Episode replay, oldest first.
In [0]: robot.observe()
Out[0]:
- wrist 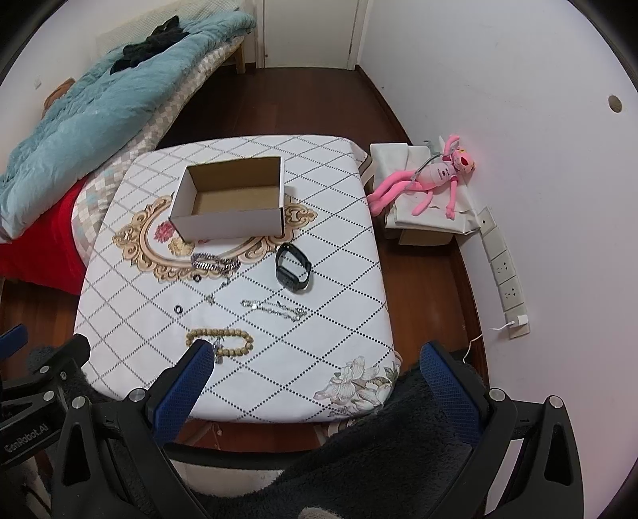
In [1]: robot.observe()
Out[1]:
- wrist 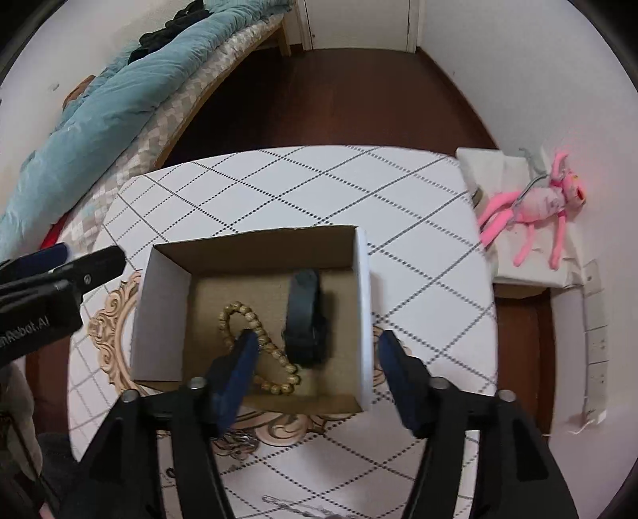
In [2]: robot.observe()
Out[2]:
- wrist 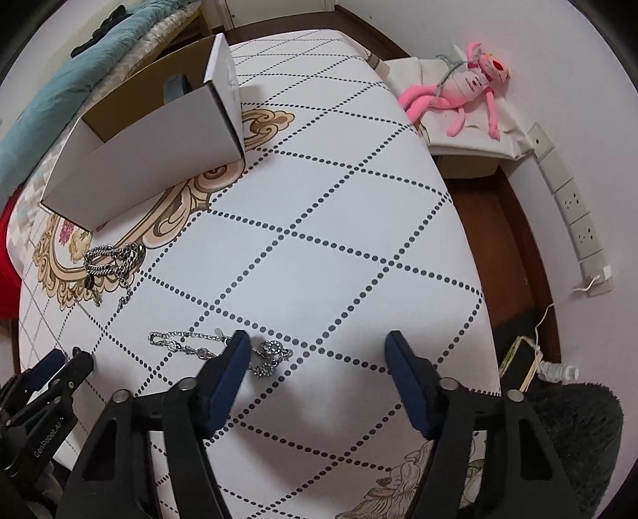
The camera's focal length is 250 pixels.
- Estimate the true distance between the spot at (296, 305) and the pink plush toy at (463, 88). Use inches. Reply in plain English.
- approx 27.0 in
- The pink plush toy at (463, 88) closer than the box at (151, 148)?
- no
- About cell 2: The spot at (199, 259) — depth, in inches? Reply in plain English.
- About 5.4 in from the camera.
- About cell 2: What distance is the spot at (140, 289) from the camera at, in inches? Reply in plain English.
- Close to 5.3 in.
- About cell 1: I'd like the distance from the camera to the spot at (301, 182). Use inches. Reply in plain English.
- Roughly 10.3 in from the viewpoint.
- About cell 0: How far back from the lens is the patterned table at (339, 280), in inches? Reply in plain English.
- It's 14.2 in away.
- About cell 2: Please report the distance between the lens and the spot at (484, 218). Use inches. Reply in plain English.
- Its depth is about 22.7 in.
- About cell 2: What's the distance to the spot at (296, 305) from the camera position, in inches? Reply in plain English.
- 5.0 in.
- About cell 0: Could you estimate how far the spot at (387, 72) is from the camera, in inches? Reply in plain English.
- About 46.6 in from the camera.
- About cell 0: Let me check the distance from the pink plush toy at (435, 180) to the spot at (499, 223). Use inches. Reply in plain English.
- approx 10.7 in
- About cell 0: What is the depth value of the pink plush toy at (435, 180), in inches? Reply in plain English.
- Roughly 29.6 in.
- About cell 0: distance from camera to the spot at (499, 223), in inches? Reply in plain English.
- Its depth is about 23.7 in.
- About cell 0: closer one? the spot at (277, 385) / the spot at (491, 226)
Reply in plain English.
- Pretty sure it's the spot at (277, 385).
